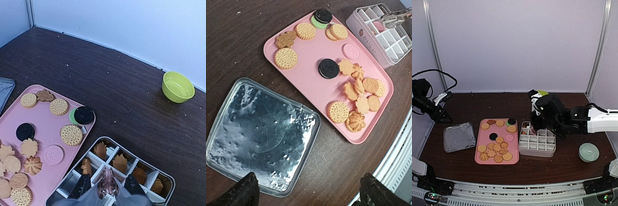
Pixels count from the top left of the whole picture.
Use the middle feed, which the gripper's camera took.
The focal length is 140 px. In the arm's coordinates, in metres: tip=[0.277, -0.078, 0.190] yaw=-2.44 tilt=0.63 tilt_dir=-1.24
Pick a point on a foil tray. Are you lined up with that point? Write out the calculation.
Foil tray: pixel (261, 133)
Spot straight below the gripper: (284, 149)
Offset right in the image ≈ -0.044 m
Offset up in the image ≈ 0.030 m
Image right, in the arm's axes = (cos(yaw), sin(yaw)) = (cos(-2.44), sin(-2.44)) = (-0.764, -0.645)
Image up, in the arm's axes = (-sin(yaw), cos(yaw)) = (0.645, -0.764)
Move = offset right × image right + offset up × image up = -0.044 × (-0.764, -0.645) + 0.030 × (0.645, -0.764) = (0.053, 0.005) m
Goal = tip + move = (0.277, -0.078) + (0.053, 0.005) = (0.330, -0.073) m
Distance to move = √(0.053² + 0.005²) = 0.053 m
Lined up (within 0.02 m)? 0.053 ≥ 0.02, so no
